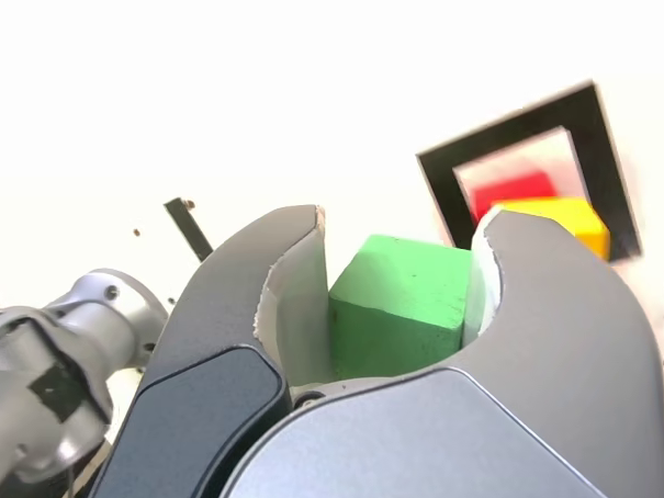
The spot at pixel (226, 201) has a depth from the camera of 12.3 in.
The spot at pixel (628, 43) is at a depth of 8.2 in.
Taking the spot at pixel (550, 90) as the reference, the spot at pixel (54, 211) is farther away by 5.5 in.
